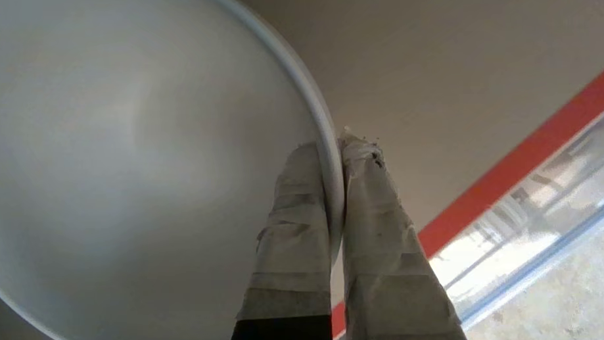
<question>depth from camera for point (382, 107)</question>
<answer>Roughly 15.4 centimeters.</answer>
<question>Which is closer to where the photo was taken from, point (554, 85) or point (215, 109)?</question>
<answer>Point (554, 85), I think.</answer>
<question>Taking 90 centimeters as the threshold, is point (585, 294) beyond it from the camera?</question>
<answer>no</answer>
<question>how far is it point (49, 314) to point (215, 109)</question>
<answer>Just about 9.6 centimeters.</answer>
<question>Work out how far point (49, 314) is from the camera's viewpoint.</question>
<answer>The camera is 15.1 centimeters from point (49, 314).</answer>
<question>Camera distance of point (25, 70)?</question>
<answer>It's about 14.3 centimeters away.</answer>
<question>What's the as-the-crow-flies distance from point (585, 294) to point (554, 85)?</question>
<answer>I get 56.0 centimeters.</answer>
